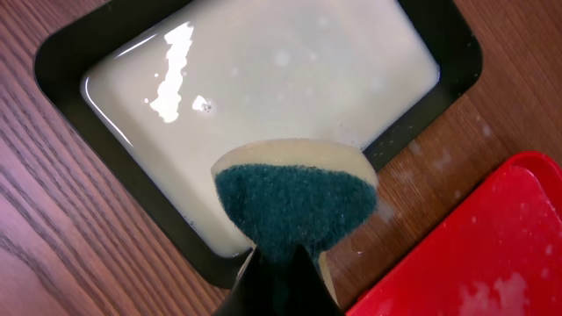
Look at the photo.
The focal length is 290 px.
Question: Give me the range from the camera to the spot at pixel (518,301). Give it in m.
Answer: 0.276 metres from the camera.

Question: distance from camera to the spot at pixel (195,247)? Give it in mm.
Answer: It's roughly 187 millimetres from the lens.

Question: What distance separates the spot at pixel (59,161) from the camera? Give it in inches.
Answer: 7.5 inches or so.

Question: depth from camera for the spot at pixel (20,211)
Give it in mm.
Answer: The camera is 186 millimetres from the spot at pixel (20,211).

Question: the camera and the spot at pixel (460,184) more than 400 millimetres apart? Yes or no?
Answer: no

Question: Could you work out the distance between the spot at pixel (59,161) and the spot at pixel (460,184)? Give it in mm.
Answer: approx 328 millimetres

